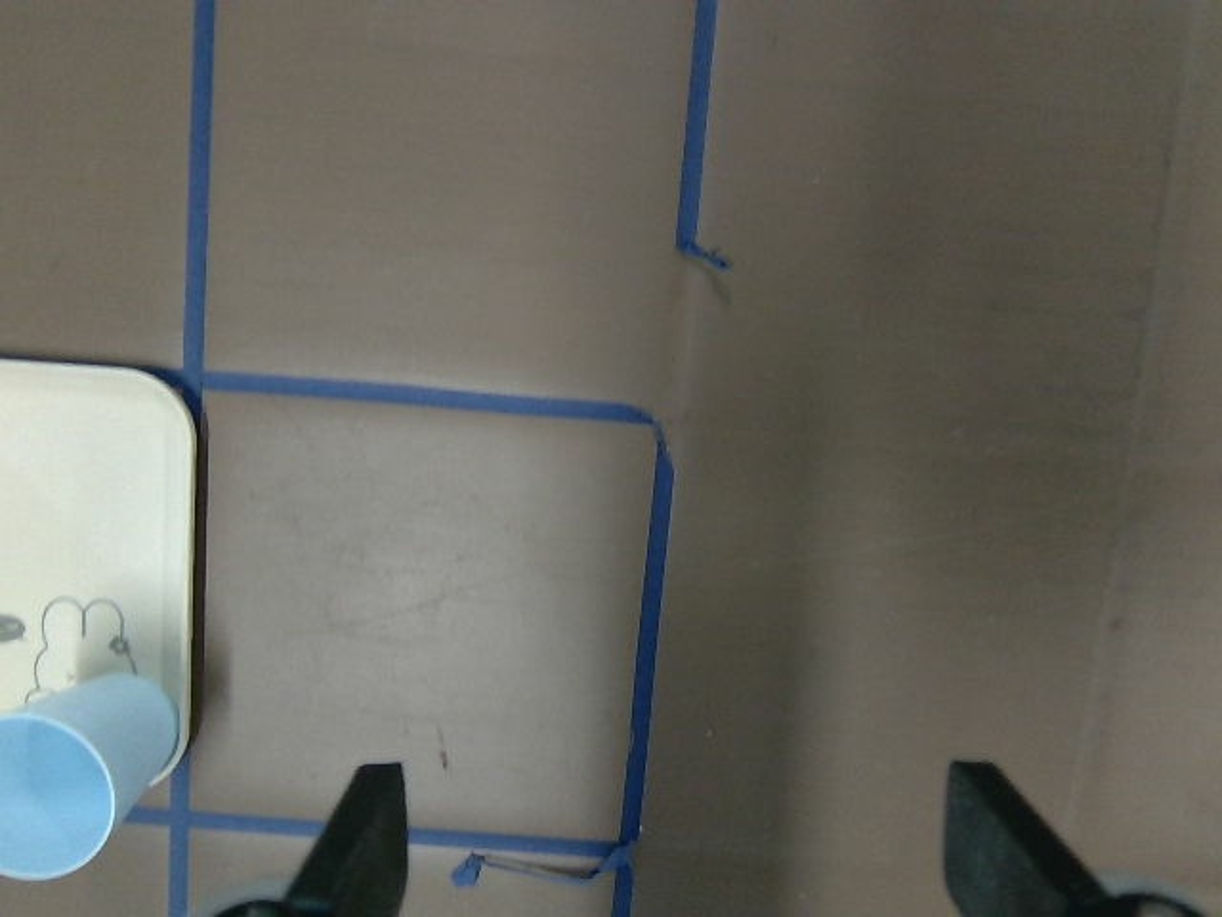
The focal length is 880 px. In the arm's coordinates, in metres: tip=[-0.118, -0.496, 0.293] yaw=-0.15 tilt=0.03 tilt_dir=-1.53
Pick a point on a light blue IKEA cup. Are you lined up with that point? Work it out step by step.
Light blue IKEA cup: at (83, 749)
Spot straight below the gripper: (637, 495)
Gap right in the picture ≈ -0.274 m
Gap up in the picture ≈ -0.118 m
Picture right, in the arm's axes = (cos(yaw), sin(yaw)) = (cos(-0.15), sin(-0.15)) = (0.989, -0.149)
Picture up, in the arm's axes = (-sin(yaw), cos(yaw)) = (0.149, 0.989)
Move = gap right × picture right + gap up × picture up = -0.274 × (0.989, -0.149) + (-0.118) × (0.149, 0.989) = (-0.289, -0.076) m
Goal = tip + move = (-0.118, -0.496) + (-0.289, -0.076) = (-0.407, -0.572) m
Length of the move = √((-0.289)² + (-0.076)²) = 0.299 m
Lined up (within 0.02 m)? 0.299 ≥ 0.02, so no
